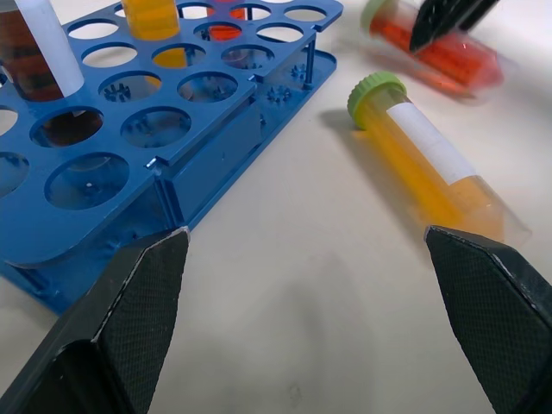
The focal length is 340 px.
(1) Give me the range from the camera to pixel [312, 262]. Give it in centimeters.
Solution: about 14.9 cm
(2) Range to pixel [279, 334]? Give it in centimeters.
Solution: about 12.8 cm
(3) how far away is pixel [460, 203] from the camera in this shot
Give it in centimeters.
Solution: about 14.6 cm
(4) distance pixel [279, 334] and pixel [169, 244]
Give it in centimeters.
Solution: about 6.4 cm
(5) Between pixel [329, 266] and pixel [312, 262], what's the distance? Give it in centimeters.
Solution: about 0.8 cm
(6) Depth of pixel [335, 182] from the viewer? Give it in centimeters.
Solution: about 18.1 cm
(7) How far is pixel [329, 266] from where the picture was taken? Give it in centimeters.
Solution: about 14.7 cm
